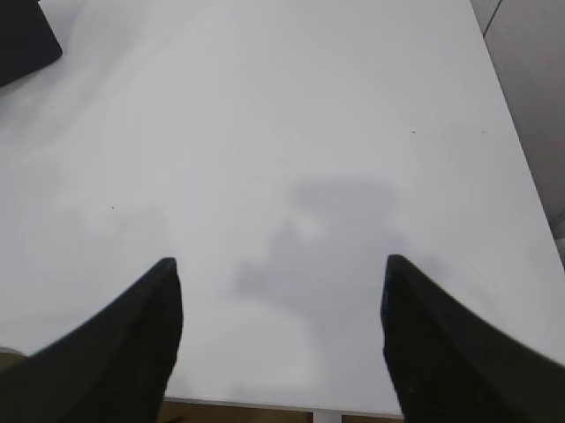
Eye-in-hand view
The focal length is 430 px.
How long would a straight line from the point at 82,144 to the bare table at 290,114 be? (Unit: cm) Approximately 21.6 cm.
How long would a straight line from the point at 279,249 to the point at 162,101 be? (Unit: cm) Approximately 21.9 cm.
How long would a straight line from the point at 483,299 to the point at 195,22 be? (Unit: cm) Approximately 46.0 cm.
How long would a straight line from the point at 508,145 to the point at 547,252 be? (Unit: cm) Approximately 12.9 cm.
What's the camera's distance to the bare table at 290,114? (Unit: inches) Approximately 18.8 in.
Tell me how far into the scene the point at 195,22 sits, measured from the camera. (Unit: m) Approximately 0.558 m.
